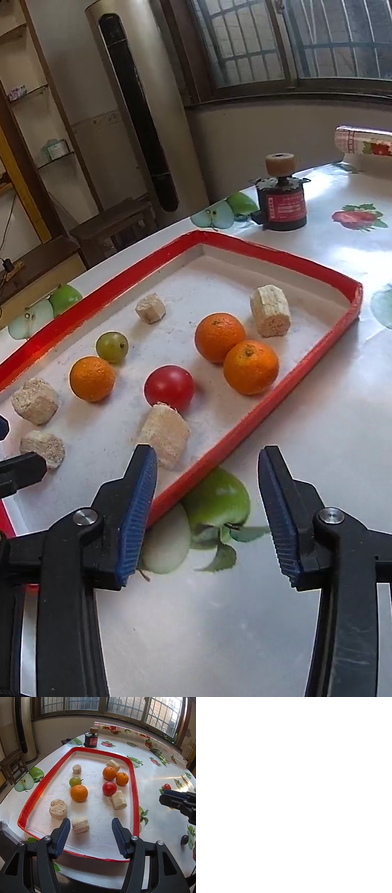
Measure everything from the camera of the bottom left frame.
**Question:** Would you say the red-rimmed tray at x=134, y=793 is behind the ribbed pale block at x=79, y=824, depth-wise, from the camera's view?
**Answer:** Yes

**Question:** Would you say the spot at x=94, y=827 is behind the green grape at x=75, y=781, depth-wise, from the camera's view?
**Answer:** No

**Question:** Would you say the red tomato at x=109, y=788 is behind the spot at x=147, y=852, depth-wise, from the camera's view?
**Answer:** Yes

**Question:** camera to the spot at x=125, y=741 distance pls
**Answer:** 531 millimeters

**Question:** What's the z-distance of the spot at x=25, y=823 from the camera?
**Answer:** 124 millimeters

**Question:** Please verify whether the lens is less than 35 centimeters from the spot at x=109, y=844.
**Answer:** Yes

